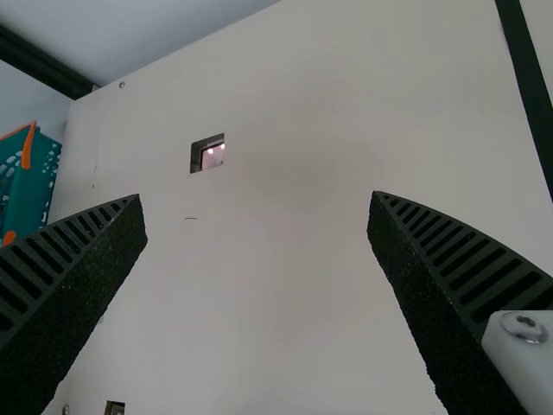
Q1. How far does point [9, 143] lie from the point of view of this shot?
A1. 76.9 cm

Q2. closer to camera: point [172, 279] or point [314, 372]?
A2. point [314, 372]

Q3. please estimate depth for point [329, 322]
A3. 35.5 cm

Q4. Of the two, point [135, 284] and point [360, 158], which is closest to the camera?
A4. point [360, 158]

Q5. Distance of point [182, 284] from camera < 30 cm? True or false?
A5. false

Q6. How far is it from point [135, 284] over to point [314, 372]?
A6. 29.6 cm

